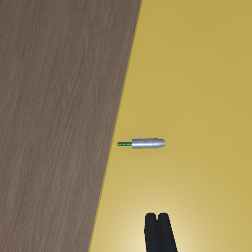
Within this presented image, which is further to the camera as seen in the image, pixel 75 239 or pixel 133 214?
pixel 75 239

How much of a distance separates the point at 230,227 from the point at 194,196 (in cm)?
3.8

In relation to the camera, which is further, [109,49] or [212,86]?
[109,49]

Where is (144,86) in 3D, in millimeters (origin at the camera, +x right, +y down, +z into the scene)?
(18, -39, 202)

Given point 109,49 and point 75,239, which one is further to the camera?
point 109,49

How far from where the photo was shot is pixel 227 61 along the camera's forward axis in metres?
0.194

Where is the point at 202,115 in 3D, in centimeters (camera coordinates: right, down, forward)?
(7.2, -0.9, 19.0)

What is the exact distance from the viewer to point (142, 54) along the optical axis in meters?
0.206

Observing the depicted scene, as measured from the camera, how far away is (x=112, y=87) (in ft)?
3.078

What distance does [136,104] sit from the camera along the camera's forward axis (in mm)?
200

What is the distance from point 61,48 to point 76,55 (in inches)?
3.37

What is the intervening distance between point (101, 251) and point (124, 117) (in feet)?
0.410

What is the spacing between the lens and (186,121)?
19.2cm

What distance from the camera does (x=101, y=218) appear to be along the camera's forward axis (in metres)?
0.190

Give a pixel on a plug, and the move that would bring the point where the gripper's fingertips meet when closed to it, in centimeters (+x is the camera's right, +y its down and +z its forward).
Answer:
[144,143], offset (0.0, -3.7, 7.5)

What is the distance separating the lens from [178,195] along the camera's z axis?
7.24 inches

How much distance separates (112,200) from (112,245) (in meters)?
0.040

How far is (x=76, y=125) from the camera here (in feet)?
3.074
